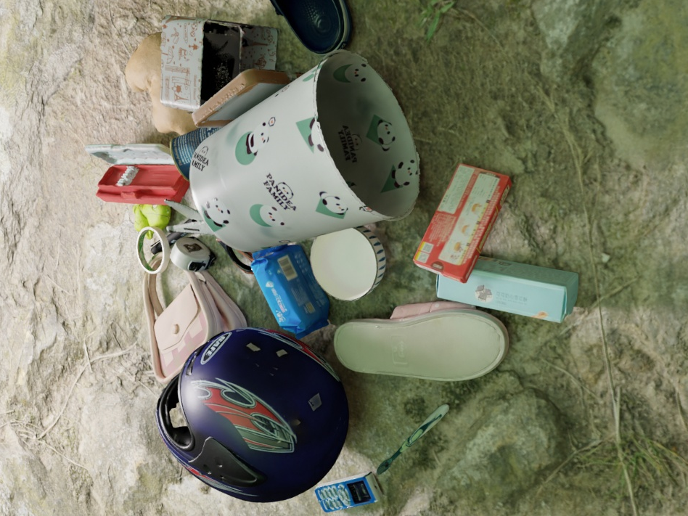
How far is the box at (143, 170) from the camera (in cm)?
116.9
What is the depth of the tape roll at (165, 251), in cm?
120.2
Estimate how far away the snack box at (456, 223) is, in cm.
88.2
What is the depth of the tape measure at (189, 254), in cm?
116.9
